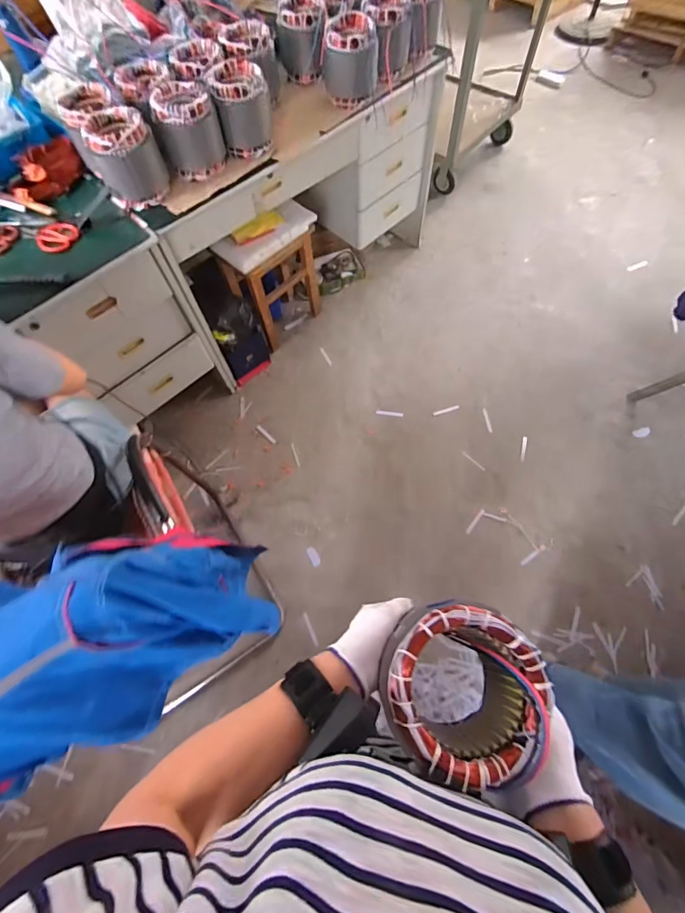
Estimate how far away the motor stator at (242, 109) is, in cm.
110.2
